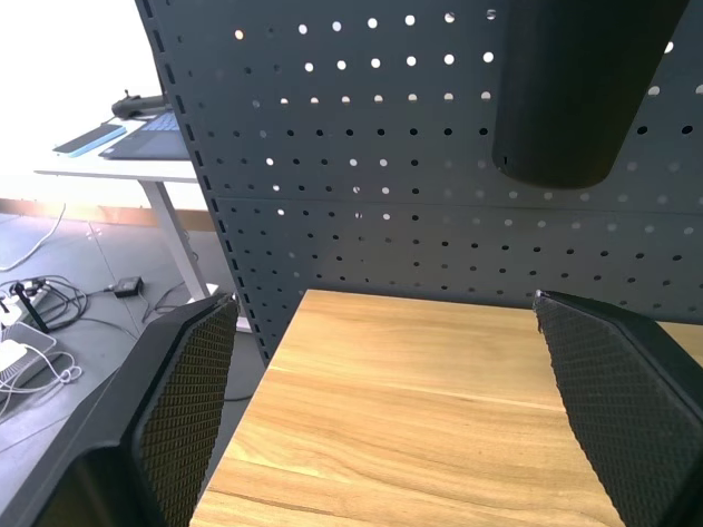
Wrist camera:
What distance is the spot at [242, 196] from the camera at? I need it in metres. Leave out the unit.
0.416
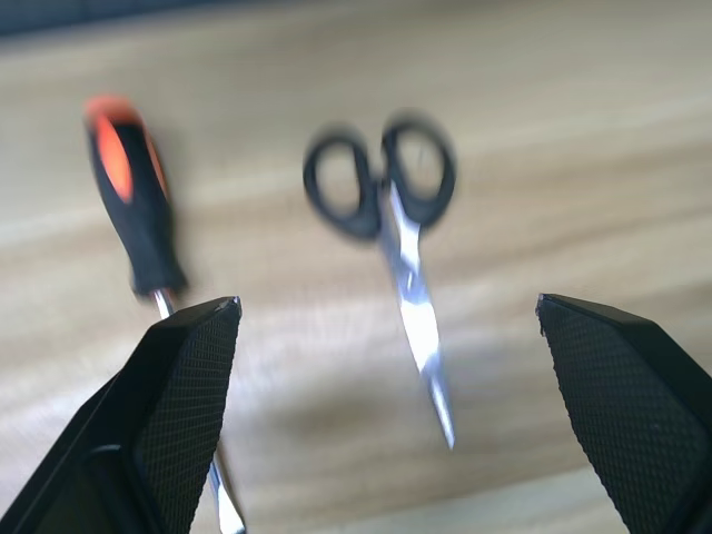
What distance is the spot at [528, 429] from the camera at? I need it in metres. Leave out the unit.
0.164
